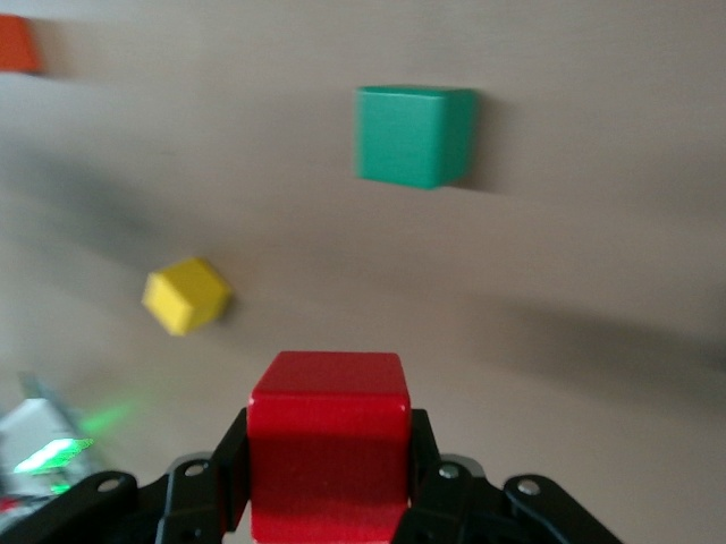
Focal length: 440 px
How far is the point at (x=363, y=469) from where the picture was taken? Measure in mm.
135 mm
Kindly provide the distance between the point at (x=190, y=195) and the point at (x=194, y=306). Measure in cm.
10.4 cm
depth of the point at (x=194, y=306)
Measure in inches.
15.6 in
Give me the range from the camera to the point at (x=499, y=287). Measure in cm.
28.2 cm
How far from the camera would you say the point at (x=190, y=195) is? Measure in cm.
40.7 cm
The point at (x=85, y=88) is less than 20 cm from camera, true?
Nope
